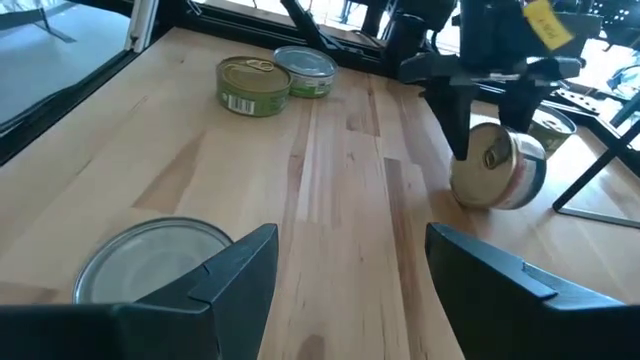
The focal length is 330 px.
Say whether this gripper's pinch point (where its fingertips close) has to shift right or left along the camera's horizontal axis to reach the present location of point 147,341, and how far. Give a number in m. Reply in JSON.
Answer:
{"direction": "left", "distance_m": 0.033}

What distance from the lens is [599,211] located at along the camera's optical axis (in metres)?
0.390

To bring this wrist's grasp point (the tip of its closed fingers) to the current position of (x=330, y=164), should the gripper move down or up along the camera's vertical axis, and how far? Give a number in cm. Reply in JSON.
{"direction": "up", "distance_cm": 3.6}

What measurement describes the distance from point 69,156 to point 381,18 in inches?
19.82

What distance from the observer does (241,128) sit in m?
0.348

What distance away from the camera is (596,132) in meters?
0.565

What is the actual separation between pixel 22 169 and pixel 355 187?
0.892ft

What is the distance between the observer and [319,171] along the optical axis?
1.070ft

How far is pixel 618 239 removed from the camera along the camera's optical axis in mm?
357

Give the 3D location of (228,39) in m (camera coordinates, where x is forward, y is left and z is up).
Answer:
(0.508, 0.155, 0.222)

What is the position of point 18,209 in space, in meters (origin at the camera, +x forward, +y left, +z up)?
(0.222, 0.213, -0.020)

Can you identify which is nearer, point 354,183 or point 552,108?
point 354,183

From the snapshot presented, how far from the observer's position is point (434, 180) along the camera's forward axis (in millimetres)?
359

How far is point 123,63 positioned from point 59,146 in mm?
162

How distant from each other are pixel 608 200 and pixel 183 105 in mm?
531

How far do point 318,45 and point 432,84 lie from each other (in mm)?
268

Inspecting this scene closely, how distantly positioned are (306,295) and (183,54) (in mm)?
375

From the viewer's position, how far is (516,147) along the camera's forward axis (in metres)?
0.285

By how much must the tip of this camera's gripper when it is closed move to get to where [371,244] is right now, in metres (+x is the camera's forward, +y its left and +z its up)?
(0.164, -0.027, -0.035)

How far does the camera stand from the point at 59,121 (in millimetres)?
292

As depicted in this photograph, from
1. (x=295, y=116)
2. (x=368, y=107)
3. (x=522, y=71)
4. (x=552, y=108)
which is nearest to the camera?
(x=522, y=71)

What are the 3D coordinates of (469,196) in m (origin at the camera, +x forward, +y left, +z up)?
(0.324, -0.142, -0.015)

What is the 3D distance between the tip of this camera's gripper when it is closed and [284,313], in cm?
13.1

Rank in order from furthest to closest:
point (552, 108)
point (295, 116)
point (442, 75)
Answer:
point (552, 108)
point (295, 116)
point (442, 75)

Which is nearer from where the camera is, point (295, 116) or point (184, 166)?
point (184, 166)

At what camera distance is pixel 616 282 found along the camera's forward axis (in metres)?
0.307
